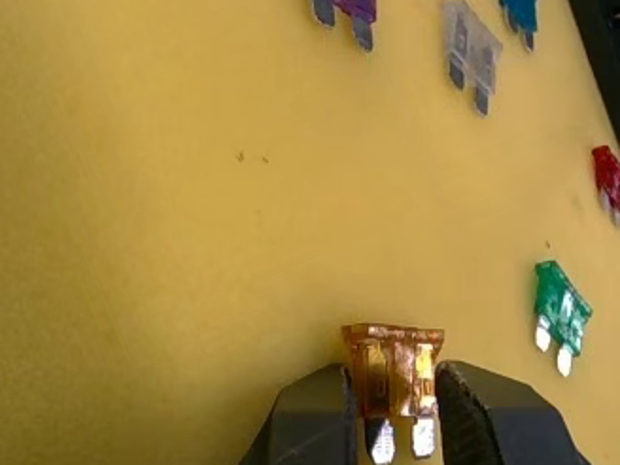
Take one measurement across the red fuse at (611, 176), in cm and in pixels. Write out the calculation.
Actual size ≈ 2.4 cm
Edge pixels: (608, 149), (617, 226)
Size in the image = √((617 - 608)² + (226 - 149)²) = 78 px
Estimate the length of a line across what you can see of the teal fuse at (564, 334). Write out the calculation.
Actual size ≈ 2.3 cm
Edge pixels: (564, 273), (564, 375)
Size in the image = 375 - 273 = 102 px
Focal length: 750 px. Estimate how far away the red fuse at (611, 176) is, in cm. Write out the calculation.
Distance from the camera = focal length · actual size / size in the image = 750 · 2.4 / 78 = 23.1 cm
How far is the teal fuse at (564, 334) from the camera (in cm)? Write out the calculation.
Distance from the camera = focal length · actual size / size in the image = 750 · 2.3 / 102 = 16.9 cm
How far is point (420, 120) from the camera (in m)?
0.145
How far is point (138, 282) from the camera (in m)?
0.085
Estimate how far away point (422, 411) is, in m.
0.107
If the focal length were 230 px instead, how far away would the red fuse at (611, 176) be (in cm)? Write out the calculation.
Distance from the camera = focal length · actual size / size in the image = 230 · 2.4 / 78 = 7.1 cm
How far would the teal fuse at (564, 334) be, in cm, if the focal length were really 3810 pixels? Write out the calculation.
Distance from the camera = focal length · actual size / size in the image = 3810 · 2.3 / 102 = 85.9 cm
